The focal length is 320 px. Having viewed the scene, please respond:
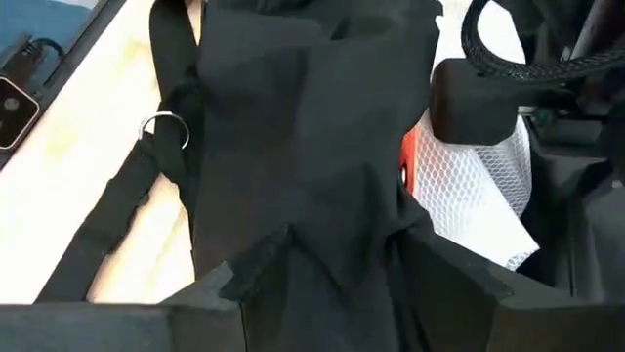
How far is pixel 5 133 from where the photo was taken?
0.235m

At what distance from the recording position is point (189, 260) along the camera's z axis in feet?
0.829

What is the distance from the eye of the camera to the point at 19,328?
34 mm

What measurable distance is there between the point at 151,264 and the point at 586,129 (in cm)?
29.7

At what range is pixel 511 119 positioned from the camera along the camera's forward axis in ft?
0.518

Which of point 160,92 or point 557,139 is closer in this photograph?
point 557,139

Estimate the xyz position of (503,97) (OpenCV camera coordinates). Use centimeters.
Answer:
(9.4, -4.0, 15.4)

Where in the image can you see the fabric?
[338,292]

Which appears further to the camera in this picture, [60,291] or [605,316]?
[60,291]

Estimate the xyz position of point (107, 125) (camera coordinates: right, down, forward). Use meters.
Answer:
(-0.179, -0.045, 0.270)

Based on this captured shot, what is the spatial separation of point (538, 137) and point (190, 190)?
9.38 inches

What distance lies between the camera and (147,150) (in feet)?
0.864

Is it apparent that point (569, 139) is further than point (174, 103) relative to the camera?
No

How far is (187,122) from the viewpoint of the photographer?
26.1cm

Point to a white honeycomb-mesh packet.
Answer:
[470,186]

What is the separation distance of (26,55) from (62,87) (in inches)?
1.35

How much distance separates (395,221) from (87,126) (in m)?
0.280

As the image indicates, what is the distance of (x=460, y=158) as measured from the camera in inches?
7.05

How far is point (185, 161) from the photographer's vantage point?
0.257 meters
